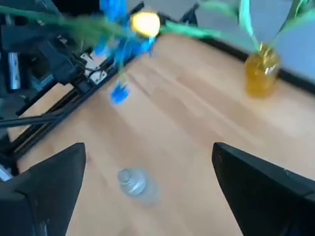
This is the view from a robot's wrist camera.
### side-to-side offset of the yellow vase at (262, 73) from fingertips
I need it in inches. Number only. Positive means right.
+10.4

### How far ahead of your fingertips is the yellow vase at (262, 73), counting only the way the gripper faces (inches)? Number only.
13.7

